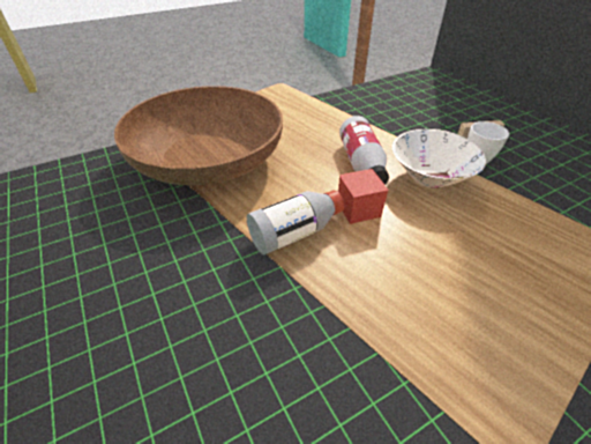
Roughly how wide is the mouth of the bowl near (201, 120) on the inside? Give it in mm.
230

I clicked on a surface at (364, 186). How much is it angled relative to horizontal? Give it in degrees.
0

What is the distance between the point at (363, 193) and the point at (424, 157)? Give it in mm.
174

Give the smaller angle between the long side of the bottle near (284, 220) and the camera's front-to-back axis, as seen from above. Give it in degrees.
59

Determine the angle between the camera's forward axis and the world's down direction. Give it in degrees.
46

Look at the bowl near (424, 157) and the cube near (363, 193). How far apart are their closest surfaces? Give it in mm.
46

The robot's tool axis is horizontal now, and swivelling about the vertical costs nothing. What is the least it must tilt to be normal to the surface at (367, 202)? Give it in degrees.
0

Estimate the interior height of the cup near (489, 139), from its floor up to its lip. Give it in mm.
47

